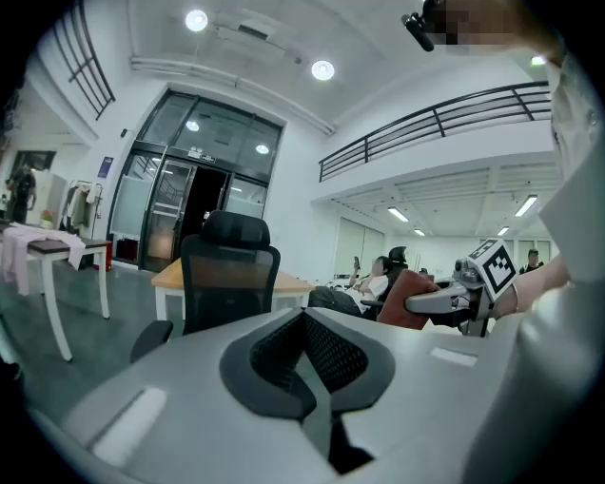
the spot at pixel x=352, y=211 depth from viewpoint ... 4.766 meters
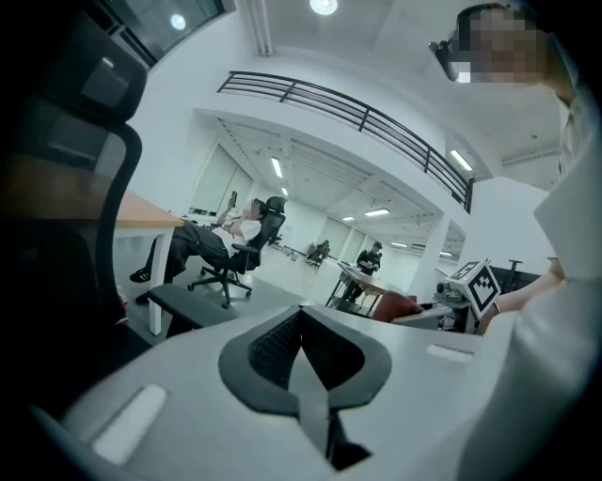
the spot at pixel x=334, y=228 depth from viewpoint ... 6.082 meters
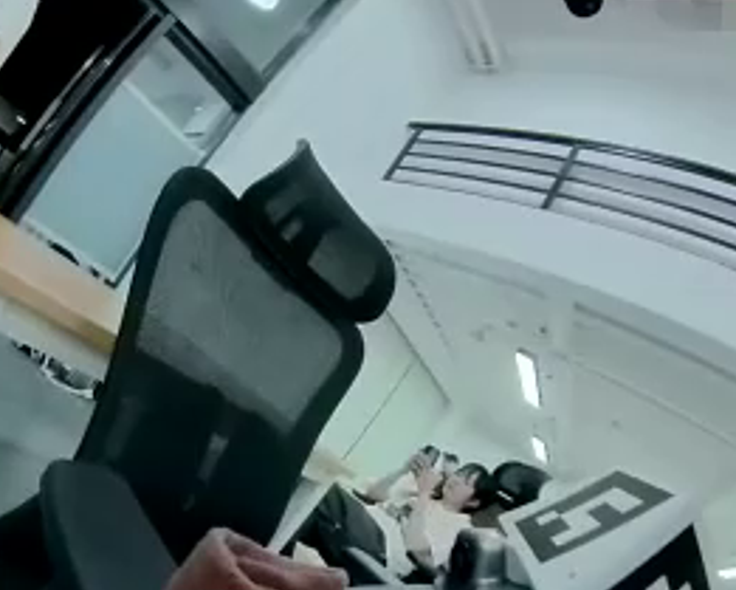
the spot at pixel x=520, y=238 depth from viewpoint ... 3.064 meters
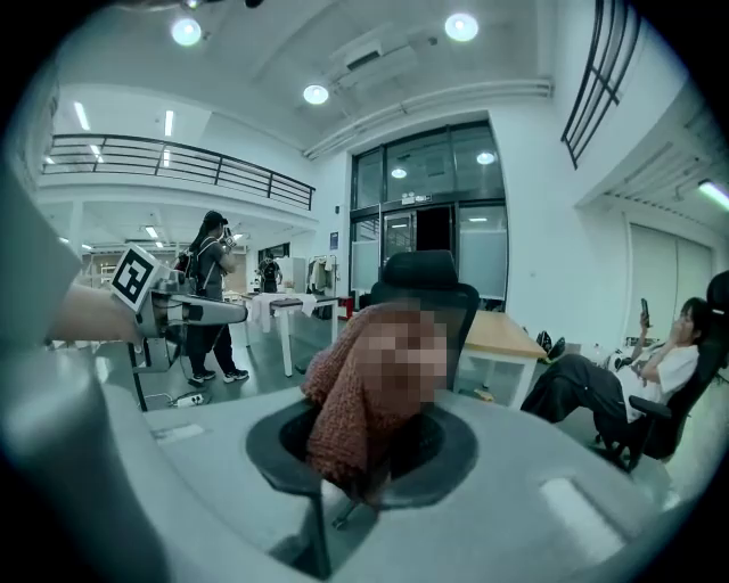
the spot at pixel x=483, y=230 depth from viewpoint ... 2.700 meters
